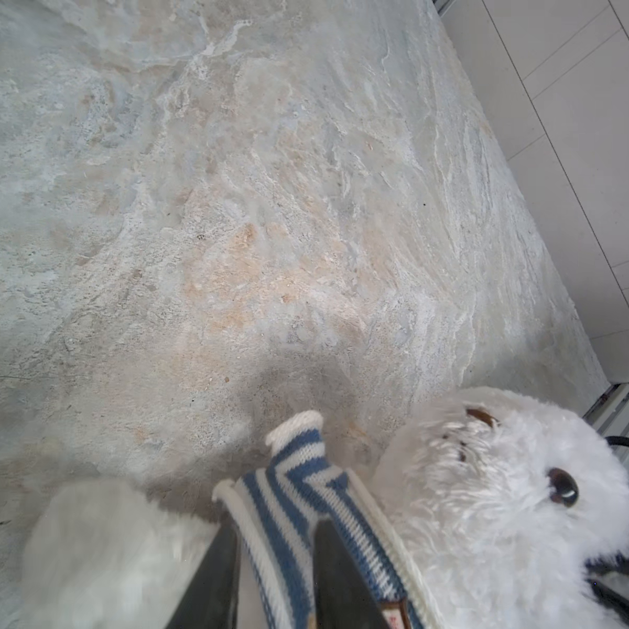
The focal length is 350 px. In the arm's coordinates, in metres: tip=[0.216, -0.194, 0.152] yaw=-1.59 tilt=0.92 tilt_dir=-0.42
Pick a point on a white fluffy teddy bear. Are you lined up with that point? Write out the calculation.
White fluffy teddy bear: at (500, 490)
Where the gripper would land if lowered straight down: (161, 505)
Gap right in the image: about 0.112 m
Gap up in the image: about 0.009 m
Image right, in the arm's axes = (cos(yaw), sin(yaw)) = (cos(-1.59), sin(-1.59)) = (-0.019, -1.000)
Image up, in the arm's axes = (-sin(yaw), cos(yaw)) = (1.000, -0.019)
Move = gap right * image right + gap up * image up = 0.112 * (-0.019, -1.000) + 0.009 * (1.000, -0.019) = (0.007, -0.112) m
Target = tip + move = (0.216, -0.194) + (0.007, -0.112) = (0.223, -0.306) m
Length of the move = sqrt(0.007^2 + (-0.112)^2) = 0.112 m
Lined up (within 0.02 m)? 0.112 >= 0.02, so no
